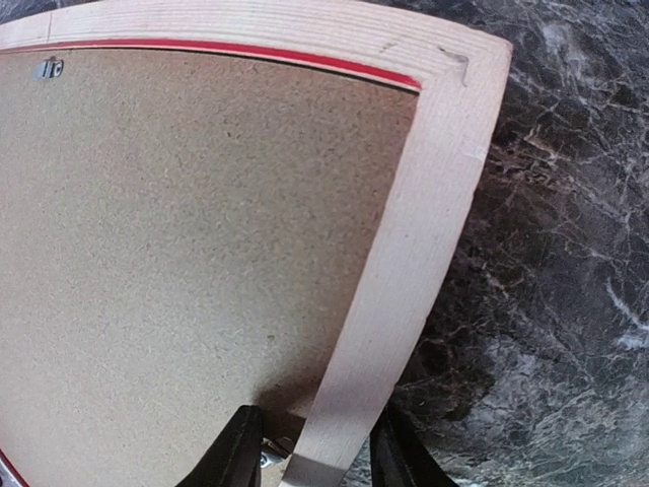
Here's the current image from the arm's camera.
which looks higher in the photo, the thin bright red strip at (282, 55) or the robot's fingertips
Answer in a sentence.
The thin bright red strip at (282, 55) is higher in the photo.
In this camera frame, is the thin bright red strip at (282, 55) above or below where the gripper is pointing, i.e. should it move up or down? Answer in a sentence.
It's up.
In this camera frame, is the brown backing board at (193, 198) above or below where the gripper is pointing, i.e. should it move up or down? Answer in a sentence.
It's up.
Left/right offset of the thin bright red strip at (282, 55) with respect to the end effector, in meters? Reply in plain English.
Roughly 0.008 metres left for the thin bright red strip at (282, 55).
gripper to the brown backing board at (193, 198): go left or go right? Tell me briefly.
Left, as far as I can tell.
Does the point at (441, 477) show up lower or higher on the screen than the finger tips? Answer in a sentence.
The point at (441, 477) is lower in the picture.
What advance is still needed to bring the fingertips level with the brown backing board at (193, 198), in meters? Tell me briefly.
0.025 metres along the approach axis.
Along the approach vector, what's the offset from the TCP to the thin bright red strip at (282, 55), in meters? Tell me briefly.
0.022 metres.
